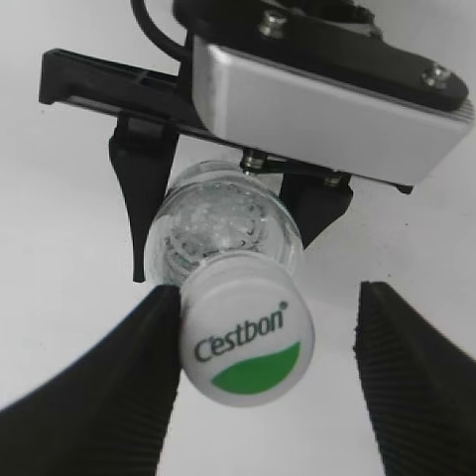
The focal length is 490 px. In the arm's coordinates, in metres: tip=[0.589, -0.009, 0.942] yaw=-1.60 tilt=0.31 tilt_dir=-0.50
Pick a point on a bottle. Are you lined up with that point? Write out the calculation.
Bottle: pixel (223, 242)
Spot straight below the gripper: (272, 320)
Gap right in the picture ≈ -0.009 m
Gap up in the picture ≈ 0.010 m
Picture right, in the arm's axes = (cos(yaw), sin(yaw)) = (cos(-1.60), sin(-1.60)) = (-0.029, -1.000)
Picture up, in the arm's axes = (-sin(yaw), cos(yaw)) = (1.000, -0.029)
Move = gap right · picture right + gap up · picture up = -0.009 · (-0.029, -1.000) + 0.010 · (1.000, -0.029) = (0.010, 0.009) m
New position = tip + move = (0.589, -0.009) + (0.010, 0.009) = (0.599, 0.000) m
Distance to move = √(0.010² + 0.009²) = 0.013 m
Lined up (within 0.02 m)? 0.013 < 0.02, so yes
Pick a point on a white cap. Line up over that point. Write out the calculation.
White cap: pixel (248, 337)
Spot straight below the gripper: (272, 320)
Gap right in the picture ≈ -0.006 m
Gap up in the picture ≈ -0.004 m
Picture right, in the arm's axes = (cos(yaw), sin(yaw)) = (cos(-1.60), sin(-1.60)) = (-0.029, -1.000)
Picture up, in the arm's axes = (-sin(yaw), cos(yaw)) = (1.000, -0.029)
Move = gap right · picture right + gap up · picture up = -0.006 · (-0.029, -1.000) + (-0.004) · (1.000, -0.029) = (-0.004, 0.006) m
New position = tip + move = (0.589, -0.009) + (-0.004, 0.006) = (0.585, -0.003) m
Distance to move = √((-0.004)² + 0.006²) = 0.007 m
Lined up to begin with (within 0.02 m)? 0.007 < 0.02, so yes
